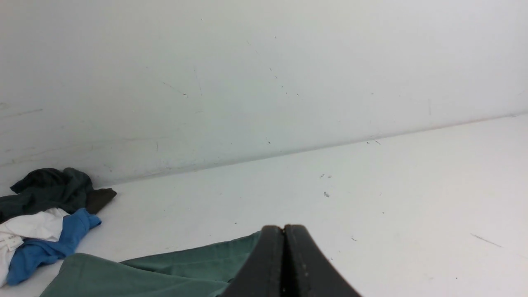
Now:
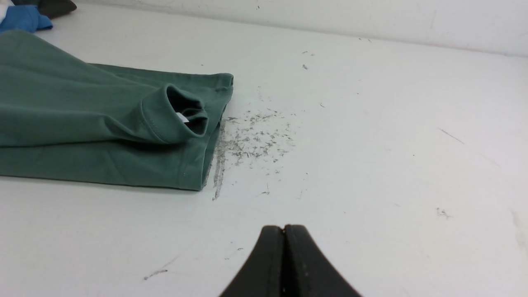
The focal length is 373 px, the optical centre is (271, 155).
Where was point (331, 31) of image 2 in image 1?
[340, 142]
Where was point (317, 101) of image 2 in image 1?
[348, 235]
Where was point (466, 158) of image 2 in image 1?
[509, 265]
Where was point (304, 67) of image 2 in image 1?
[325, 194]
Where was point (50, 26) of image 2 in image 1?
[99, 222]
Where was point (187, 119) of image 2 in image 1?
out of view
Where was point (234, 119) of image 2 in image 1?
hidden
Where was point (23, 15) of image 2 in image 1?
[76, 223]
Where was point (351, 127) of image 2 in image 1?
[388, 258]
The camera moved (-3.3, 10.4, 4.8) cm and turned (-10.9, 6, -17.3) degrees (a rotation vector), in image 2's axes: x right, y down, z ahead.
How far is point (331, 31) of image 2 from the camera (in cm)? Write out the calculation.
Match in image 1: (340, 142)
Lens distortion: small
Without the rotation = (340, 142) rotated by (10.9, -6, 17.3) degrees = (313, 87)
Parallax in y = 87 - 31 = 56 px
Pixels from centre = 87 - 155 = -68 px
Depth = (focal length * move down - pixels from centre * move ahead) / parallax = (373 * 10.4 - (-68) * 4.8) / 56 = (3879.2 - (-326.4)) / 56 = 4205.6 / 56 = 75.1 cm
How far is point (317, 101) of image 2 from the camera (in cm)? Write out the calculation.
Match in image 1: (348, 235)
Lens distortion: small
Without the rotation = (348, 235) rotated by (10.9, -6, 17.3) degrees = (291, 176)
Parallax in y = 176 - 101 = 75 px
Pixels from centre = 176 - 155 = 21 px
Depth = (focal length * move down - pixels from centre * move ahead) / parallax = (373 * 10.4 - 21 * 4.8) / 75 = (3879.2 - 100.8) / 75 = 3778.4 / 75 = 50.4 cm
